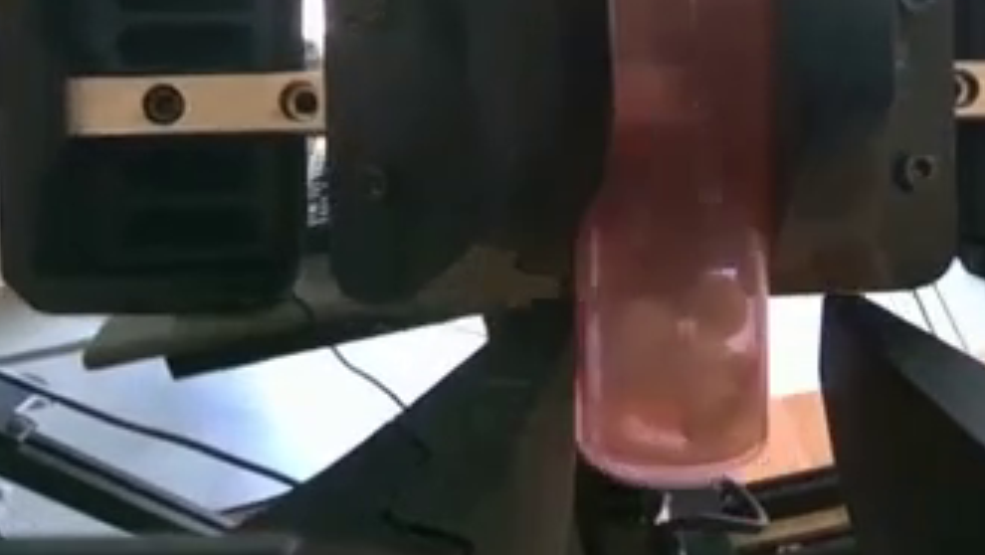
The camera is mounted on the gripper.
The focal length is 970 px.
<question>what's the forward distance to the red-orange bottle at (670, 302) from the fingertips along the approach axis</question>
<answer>0.008 m.</answer>
